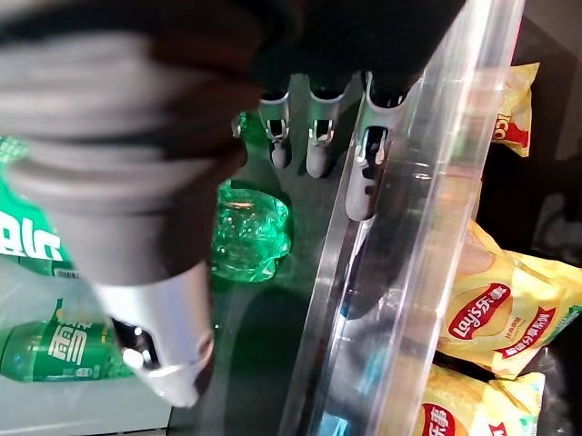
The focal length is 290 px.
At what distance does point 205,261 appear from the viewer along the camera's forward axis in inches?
2.90

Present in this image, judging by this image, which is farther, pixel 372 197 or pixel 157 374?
pixel 372 197

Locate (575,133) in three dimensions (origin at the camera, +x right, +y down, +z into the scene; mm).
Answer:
(371, -123, 352)

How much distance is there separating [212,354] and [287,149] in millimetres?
122

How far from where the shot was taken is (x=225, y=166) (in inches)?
2.40

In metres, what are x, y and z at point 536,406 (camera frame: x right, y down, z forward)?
(0.303, 0.205, 0.331)

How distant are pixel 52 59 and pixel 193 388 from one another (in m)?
0.085

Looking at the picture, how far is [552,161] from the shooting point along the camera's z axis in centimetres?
36.6

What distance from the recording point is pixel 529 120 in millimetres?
383

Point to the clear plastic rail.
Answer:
(427, 208)

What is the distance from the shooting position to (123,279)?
0.064 meters

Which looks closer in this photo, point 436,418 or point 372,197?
point 372,197

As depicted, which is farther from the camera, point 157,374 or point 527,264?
point 527,264

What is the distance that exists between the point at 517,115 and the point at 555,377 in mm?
330

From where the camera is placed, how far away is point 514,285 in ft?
1.002

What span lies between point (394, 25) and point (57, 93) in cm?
6.7

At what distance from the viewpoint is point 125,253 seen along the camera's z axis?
6.0 centimetres

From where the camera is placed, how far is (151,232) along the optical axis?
0.193 ft
